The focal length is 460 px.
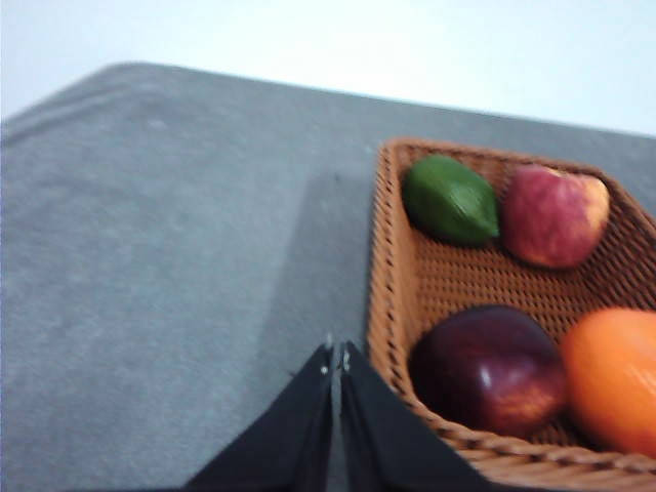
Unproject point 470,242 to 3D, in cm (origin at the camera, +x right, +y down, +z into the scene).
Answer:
(9.8, -0.2, 35.1)

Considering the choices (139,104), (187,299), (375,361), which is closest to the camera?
(375,361)

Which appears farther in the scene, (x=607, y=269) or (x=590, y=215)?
(x=607, y=269)

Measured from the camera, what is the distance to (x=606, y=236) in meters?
0.354

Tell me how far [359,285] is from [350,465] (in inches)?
9.05

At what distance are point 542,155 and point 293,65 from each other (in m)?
0.370

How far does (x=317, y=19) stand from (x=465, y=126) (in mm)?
254

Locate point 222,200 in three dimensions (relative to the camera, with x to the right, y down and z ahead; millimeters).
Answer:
(-103, -39, 407)

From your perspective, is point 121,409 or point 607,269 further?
point 607,269

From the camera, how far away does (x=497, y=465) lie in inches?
6.22

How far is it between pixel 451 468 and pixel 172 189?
1.270 feet

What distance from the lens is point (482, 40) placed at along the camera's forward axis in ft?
2.125

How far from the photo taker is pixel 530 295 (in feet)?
1.079

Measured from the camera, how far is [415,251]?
0.353 metres

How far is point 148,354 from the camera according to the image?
0.260 m

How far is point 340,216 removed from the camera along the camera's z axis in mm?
406

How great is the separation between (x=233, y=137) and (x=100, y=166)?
14.3 cm

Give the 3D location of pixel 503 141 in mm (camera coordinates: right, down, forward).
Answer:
(212, -135, 611)

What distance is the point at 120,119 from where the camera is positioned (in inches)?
20.63

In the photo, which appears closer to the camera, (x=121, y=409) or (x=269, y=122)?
(x=121, y=409)

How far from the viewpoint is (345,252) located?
0.362m

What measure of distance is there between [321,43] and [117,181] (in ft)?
1.262

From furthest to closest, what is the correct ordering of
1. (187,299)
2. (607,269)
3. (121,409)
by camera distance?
(607,269)
(187,299)
(121,409)
